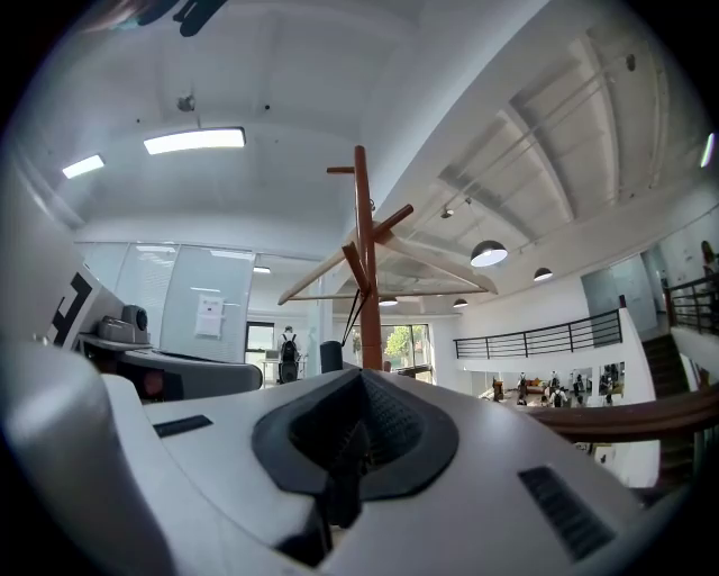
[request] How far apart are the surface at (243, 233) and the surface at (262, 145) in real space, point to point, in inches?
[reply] 47.4 inches
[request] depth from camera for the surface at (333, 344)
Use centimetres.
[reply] 24.1 centimetres
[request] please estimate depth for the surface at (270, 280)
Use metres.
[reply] 3.697 metres
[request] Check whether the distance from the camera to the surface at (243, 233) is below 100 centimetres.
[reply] nope
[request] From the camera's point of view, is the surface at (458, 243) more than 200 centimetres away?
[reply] yep
